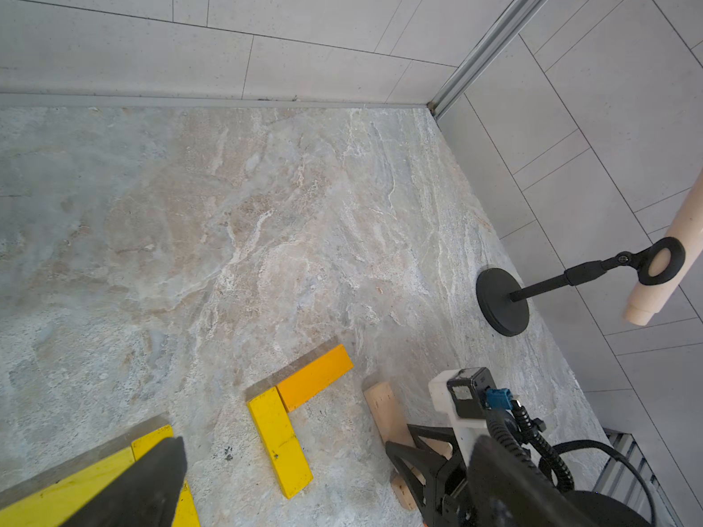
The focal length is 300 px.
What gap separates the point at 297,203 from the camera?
15.84 inches

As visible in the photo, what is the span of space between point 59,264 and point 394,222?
41.1 cm

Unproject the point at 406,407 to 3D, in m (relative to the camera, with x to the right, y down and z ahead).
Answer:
(0.066, 0.168, 0.372)

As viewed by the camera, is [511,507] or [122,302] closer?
[511,507]

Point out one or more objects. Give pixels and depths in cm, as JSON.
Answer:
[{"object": "tan block", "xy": [383, 404], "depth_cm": 34.2}]

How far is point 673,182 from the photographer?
490mm

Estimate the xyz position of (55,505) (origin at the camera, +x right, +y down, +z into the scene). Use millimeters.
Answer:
(-206, 158, 183)

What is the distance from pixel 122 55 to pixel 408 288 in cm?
43.7

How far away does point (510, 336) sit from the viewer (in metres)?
0.525

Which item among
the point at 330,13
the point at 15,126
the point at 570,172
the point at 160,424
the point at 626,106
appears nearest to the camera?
the point at 160,424

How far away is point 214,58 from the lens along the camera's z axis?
376 mm

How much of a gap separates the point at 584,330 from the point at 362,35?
62.8cm

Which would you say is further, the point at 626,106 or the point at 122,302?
the point at 626,106

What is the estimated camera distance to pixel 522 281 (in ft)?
2.200

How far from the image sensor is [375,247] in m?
0.445

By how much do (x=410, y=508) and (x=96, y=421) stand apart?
0.317 m

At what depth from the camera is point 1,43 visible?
0.841 feet

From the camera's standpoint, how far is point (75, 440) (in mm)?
209
